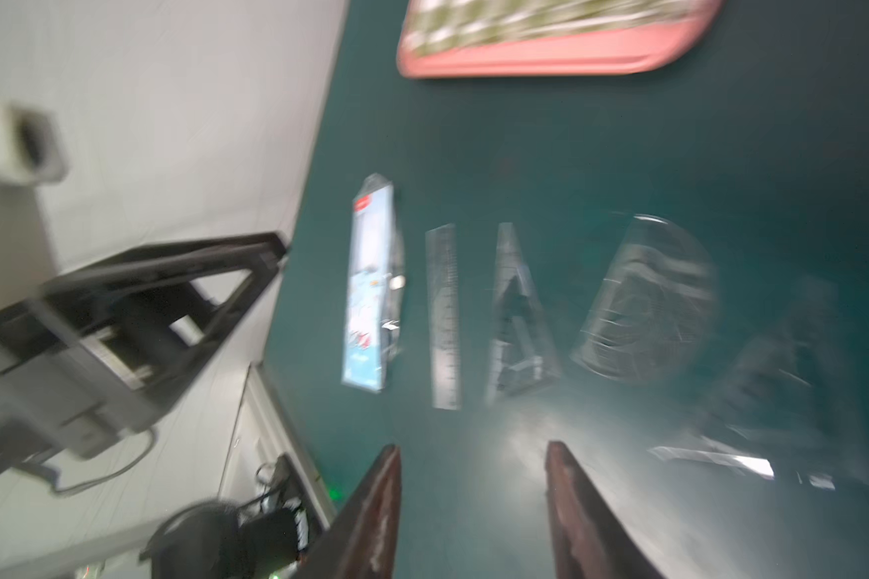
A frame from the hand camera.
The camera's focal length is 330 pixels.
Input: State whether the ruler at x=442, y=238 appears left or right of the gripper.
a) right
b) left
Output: b)
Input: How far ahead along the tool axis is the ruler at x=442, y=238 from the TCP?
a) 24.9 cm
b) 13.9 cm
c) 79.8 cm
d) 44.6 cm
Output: a)
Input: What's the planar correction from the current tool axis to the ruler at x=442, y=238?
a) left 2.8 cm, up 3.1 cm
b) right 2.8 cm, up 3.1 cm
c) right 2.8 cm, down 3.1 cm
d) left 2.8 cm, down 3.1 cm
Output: d)
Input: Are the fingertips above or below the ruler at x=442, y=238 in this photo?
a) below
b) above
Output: a)
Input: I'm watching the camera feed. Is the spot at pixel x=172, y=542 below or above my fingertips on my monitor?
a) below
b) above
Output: a)
